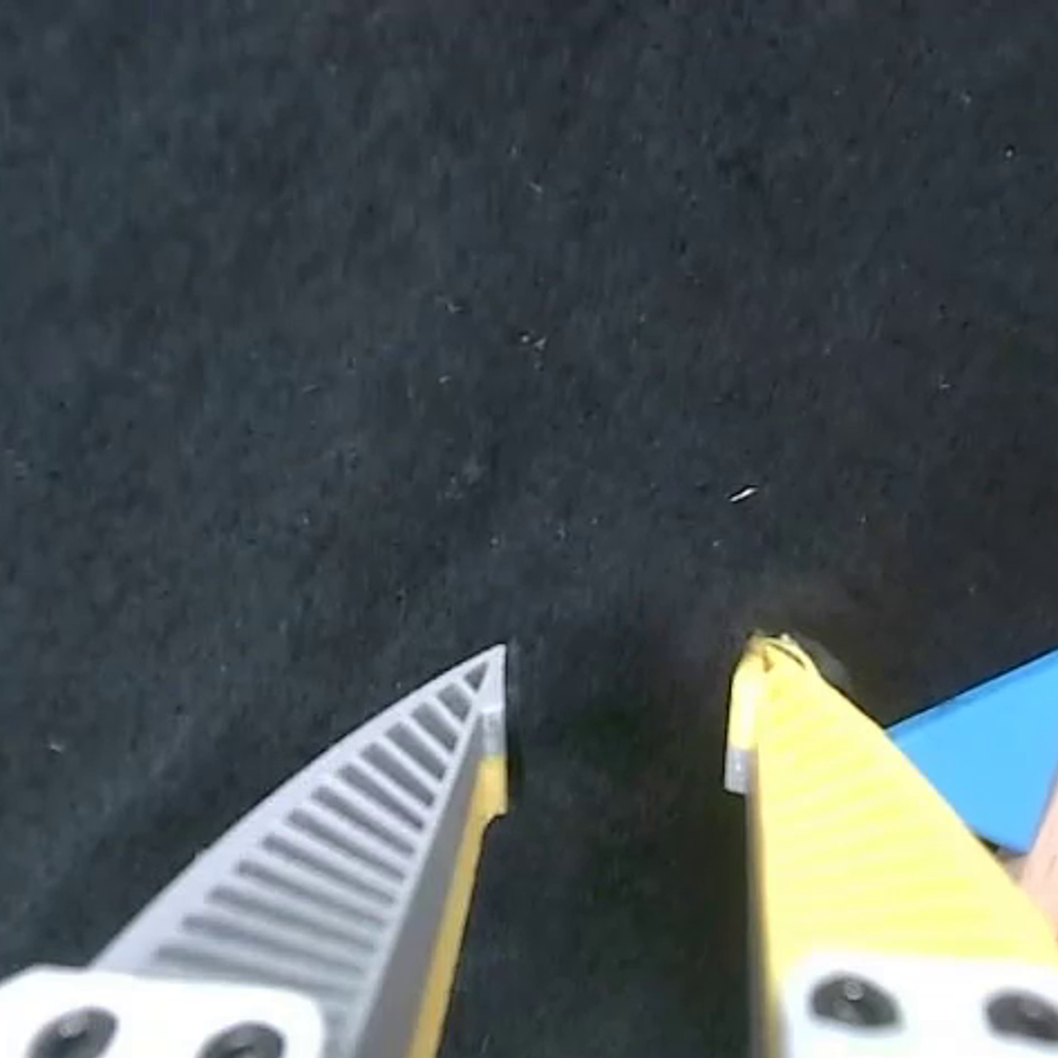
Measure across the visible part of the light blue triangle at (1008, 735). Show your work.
Actual size ≈ 2.1 cm
Opposite edges: (984, 684), (1043, 810)
Apparent size = √((1043 - 984)² + (810 - 684)²) = 139 px
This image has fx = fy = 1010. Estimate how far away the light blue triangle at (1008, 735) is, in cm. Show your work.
Depth = focal length × actual size / apparent size = 1010 × 2.1 / 139 = 15.3 cm
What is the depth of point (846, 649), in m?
0.161
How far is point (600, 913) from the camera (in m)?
0.154
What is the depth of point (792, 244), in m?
0.165
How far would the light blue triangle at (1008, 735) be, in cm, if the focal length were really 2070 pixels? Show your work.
Depth = focal length × actual size / apparent size = 2070 × 2.1 / 139 = 31.3 cm
